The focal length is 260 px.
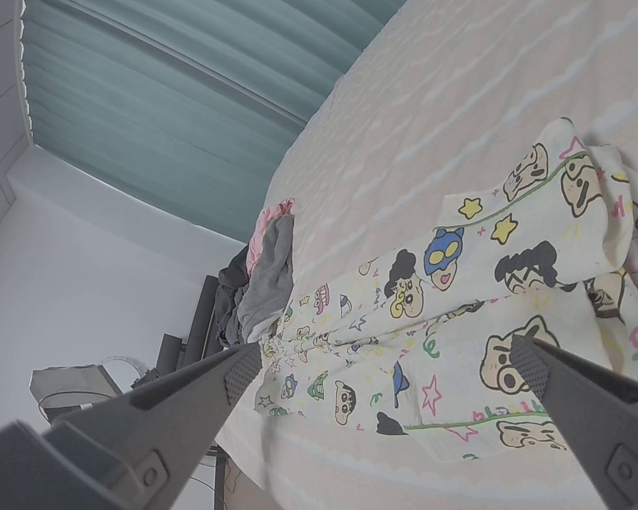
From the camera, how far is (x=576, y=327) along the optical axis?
0.314 feet

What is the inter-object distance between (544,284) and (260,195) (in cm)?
228.1

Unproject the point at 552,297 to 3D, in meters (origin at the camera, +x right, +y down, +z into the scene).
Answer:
(0.128, 0.029, 0.113)

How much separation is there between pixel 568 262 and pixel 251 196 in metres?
2.330

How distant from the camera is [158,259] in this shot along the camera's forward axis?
2455 millimetres

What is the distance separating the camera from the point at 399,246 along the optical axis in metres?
0.309

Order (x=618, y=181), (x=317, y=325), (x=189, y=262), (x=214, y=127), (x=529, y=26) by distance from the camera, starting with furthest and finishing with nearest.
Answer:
1. (x=189, y=262)
2. (x=214, y=127)
3. (x=317, y=325)
4. (x=529, y=26)
5. (x=618, y=181)

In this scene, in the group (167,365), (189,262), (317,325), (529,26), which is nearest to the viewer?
(529,26)

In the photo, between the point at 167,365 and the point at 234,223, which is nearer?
the point at 167,365

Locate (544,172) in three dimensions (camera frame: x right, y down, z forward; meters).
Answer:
(0.148, -0.052, 0.129)

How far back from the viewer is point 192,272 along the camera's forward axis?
102.08 inches

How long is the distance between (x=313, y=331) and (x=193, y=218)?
255.7 centimetres

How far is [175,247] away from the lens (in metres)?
2.557

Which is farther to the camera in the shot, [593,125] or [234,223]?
[234,223]

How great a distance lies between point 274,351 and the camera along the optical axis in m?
0.515

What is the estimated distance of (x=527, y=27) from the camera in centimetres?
18.3

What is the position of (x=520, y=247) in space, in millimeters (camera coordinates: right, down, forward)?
(124, -1, 135)

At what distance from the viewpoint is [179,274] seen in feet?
8.309

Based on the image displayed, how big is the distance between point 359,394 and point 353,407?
0.018 metres

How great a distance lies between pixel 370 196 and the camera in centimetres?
41.1

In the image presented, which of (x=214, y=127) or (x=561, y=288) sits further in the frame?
(x=214, y=127)

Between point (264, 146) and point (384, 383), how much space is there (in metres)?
1.844

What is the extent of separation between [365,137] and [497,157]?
34.2 centimetres
